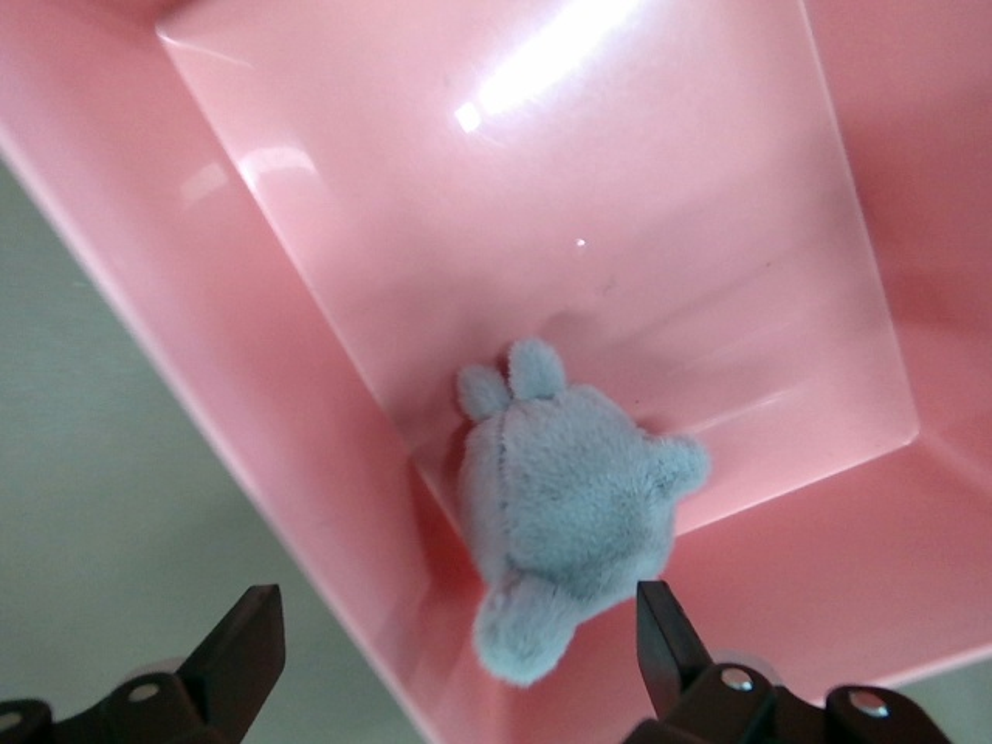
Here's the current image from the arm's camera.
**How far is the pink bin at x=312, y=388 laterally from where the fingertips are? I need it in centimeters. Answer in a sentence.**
To line the gripper up with the pink bin at x=312, y=388, it needs to move 6 centimeters to the left.

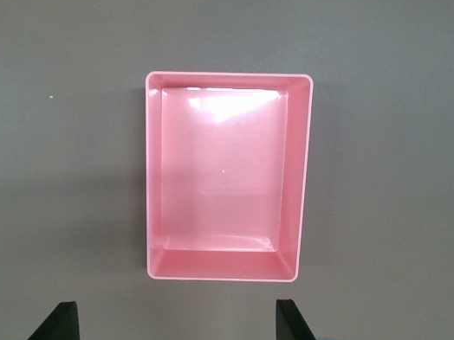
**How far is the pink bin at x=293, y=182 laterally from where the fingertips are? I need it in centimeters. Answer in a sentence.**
To line the gripper up with the pink bin at x=293, y=182, it needs to move 17 centimeters to the right.

